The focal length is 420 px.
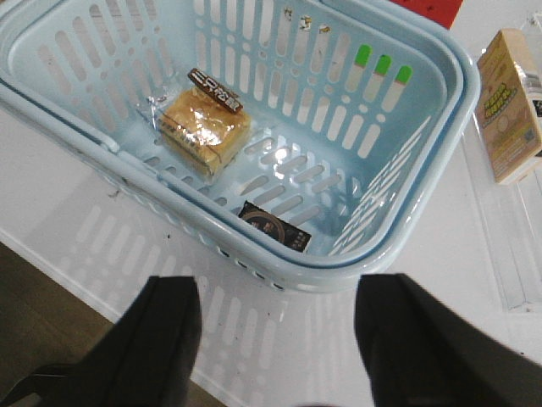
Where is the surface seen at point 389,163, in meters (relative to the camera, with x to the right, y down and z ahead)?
(0.111, -0.028, 0.381)

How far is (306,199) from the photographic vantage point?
0.444 meters

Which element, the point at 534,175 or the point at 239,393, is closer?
the point at 239,393

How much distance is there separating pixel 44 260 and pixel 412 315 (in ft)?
1.313

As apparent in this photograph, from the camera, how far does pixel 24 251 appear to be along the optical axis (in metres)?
0.410

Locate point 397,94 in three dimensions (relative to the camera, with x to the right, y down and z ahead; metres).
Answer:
(0.111, -0.085, 0.360)

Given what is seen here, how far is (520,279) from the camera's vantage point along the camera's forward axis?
42.7 cm

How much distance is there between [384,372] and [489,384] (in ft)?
0.086

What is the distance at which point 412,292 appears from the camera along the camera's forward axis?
3.98 inches

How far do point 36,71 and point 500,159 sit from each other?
1.490 feet

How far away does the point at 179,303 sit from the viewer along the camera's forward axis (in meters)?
0.099

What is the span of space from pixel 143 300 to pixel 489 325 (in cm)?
40.2

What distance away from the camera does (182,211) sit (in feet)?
0.780

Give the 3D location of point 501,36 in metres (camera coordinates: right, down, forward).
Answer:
(0.256, -0.172, 0.462)

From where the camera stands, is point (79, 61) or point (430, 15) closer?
point (79, 61)

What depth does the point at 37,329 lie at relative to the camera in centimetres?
109.3

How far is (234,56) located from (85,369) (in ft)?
1.329

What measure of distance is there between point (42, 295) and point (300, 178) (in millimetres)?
974

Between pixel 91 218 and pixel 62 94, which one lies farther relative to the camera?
pixel 91 218

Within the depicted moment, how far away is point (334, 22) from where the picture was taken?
34.5 cm

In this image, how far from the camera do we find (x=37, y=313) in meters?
1.110

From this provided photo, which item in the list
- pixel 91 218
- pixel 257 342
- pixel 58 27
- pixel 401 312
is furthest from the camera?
pixel 91 218

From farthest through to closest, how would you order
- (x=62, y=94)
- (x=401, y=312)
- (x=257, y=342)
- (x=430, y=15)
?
(x=430, y=15), (x=257, y=342), (x=62, y=94), (x=401, y=312)
